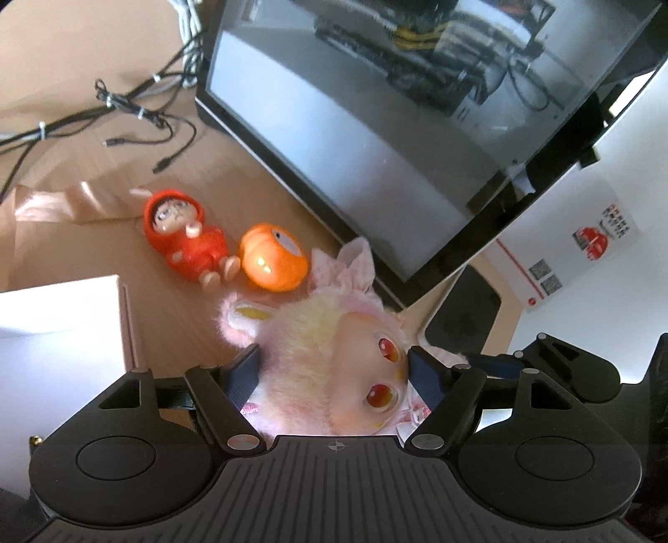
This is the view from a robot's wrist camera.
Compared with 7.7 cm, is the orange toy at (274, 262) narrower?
yes
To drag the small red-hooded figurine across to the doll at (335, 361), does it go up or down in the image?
down
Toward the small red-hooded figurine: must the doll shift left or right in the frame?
left
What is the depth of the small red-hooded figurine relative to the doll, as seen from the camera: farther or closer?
farther
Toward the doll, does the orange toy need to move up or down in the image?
down
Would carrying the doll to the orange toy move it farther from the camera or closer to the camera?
farther
